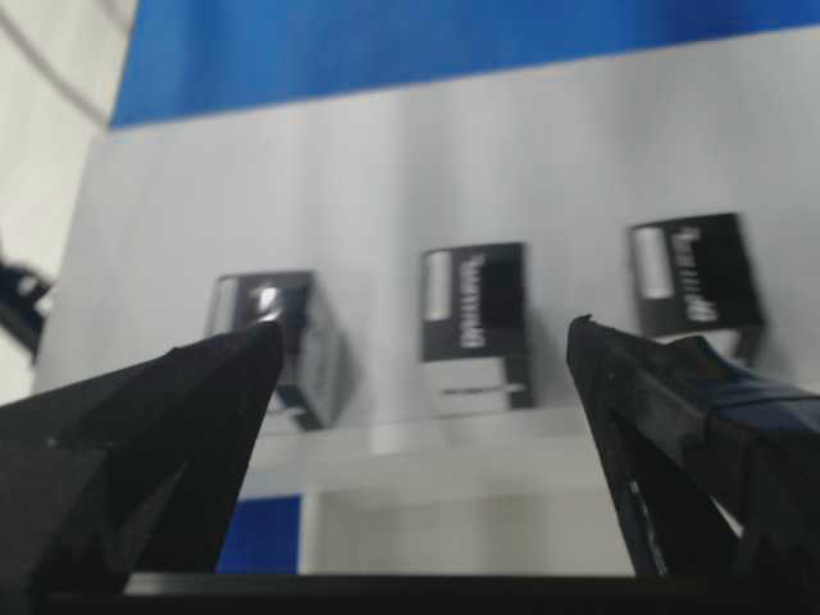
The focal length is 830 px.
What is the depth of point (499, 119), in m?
0.481
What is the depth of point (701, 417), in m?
0.099
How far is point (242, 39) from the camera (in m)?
0.661
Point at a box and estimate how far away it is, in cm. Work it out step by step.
Position in the image: (474, 297)
Edge pixels: (468, 247), (479, 412)
Size in pixels = √((479 - 468)² + (412 - 247)²) = 165 px
Physical size ≈ 7.6 cm
Distance = focal length · physical size / size in pixels = 830 · 7.6 / 165 = 38.2 cm
